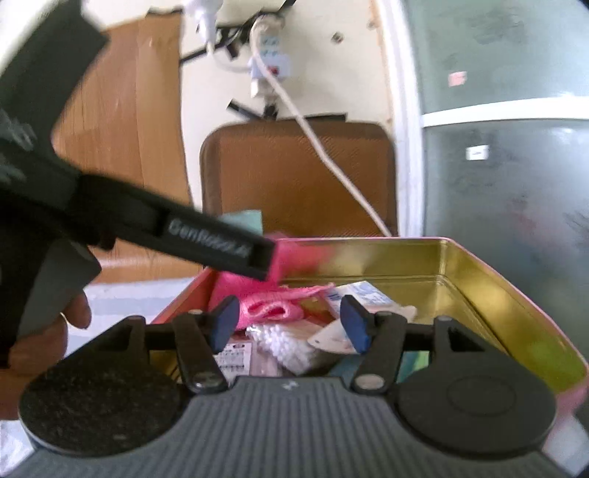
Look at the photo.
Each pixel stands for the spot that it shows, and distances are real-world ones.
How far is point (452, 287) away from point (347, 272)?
Straight line: 16.3 centimeters.
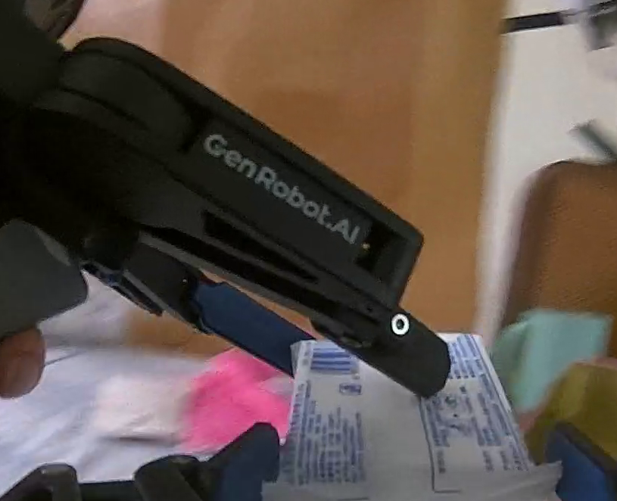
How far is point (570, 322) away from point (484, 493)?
Straight line: 42.8 centimeters.
